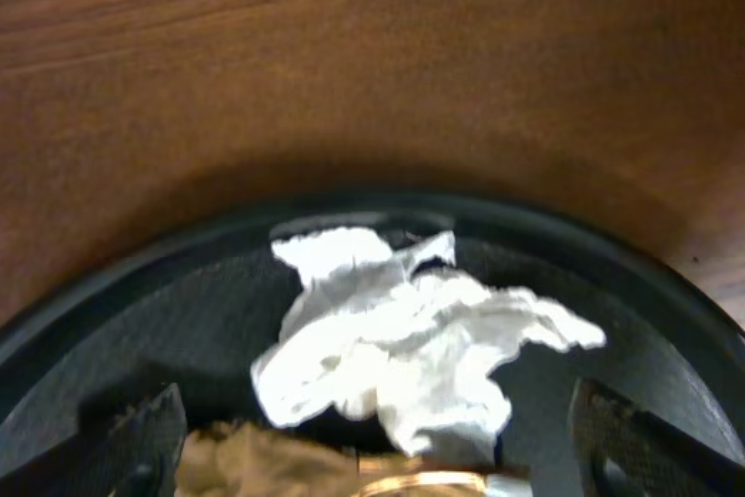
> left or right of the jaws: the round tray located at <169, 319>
left
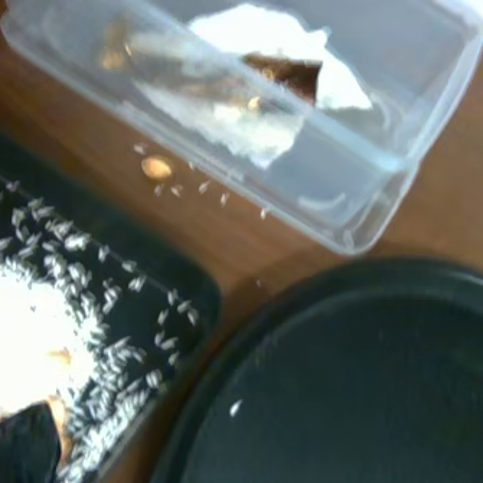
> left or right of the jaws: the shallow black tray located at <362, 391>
right
